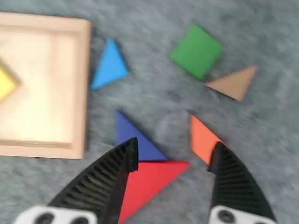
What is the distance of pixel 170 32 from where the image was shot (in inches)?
7.73

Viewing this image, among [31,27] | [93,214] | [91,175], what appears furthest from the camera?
[31,27]

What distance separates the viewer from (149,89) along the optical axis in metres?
0.202

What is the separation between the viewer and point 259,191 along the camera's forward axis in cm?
8.8

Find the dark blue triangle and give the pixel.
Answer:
(145,150)

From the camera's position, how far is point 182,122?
0.207 meters

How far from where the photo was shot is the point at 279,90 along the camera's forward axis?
0.208 metres

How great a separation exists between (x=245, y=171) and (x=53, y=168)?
17.8 cm

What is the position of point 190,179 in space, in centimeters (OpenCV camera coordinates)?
(3.7, 6.8, 21.5)

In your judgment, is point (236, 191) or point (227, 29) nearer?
point (236, 191)

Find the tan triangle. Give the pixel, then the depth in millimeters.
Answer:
(234, 83), 201 millimeters

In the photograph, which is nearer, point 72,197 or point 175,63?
point 72,197

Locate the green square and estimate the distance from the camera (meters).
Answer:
[196,50], 0.191 meters

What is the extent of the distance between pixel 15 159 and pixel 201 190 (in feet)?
0.612

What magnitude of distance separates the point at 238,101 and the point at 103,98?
5.17 inches

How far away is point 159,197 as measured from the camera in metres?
0.216

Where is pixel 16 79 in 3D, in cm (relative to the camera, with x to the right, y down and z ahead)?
(-12.1, -2.9, 18.6)

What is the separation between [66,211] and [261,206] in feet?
0.236

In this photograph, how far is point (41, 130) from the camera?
19.6 centimetres

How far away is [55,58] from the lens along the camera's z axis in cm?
18.7
